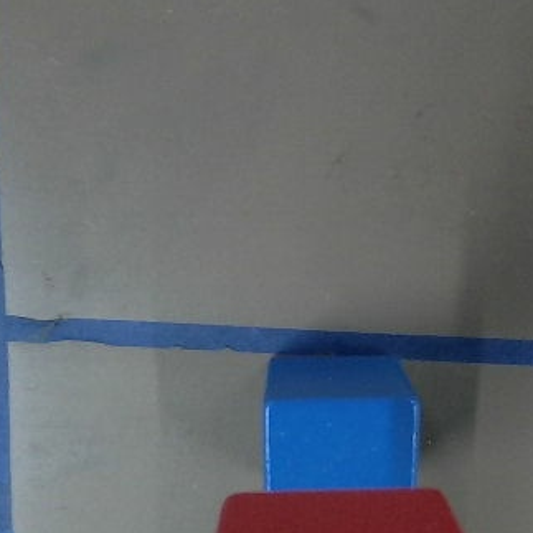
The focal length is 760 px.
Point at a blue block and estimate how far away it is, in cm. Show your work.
Pixel: (339, 411)
Opposite edges: (264, 424), (418, 424)
Span in the image = 418 - 264 = 154 px
Physical span ≈ 4.8 cm
Distance = focal length × physical span / span in the image = 760 × 4.8 / 154 = 23.7 cm
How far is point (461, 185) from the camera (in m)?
0.27
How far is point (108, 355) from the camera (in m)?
0.28
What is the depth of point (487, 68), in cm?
25.8
